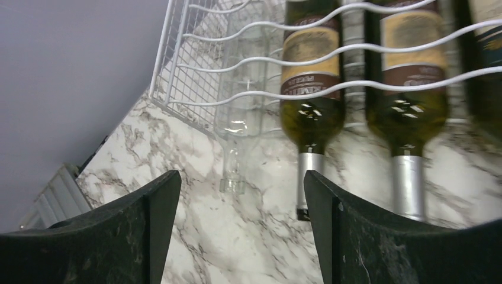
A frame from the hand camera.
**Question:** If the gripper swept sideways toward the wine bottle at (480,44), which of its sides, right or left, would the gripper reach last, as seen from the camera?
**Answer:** right

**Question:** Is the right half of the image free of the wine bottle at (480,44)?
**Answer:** no

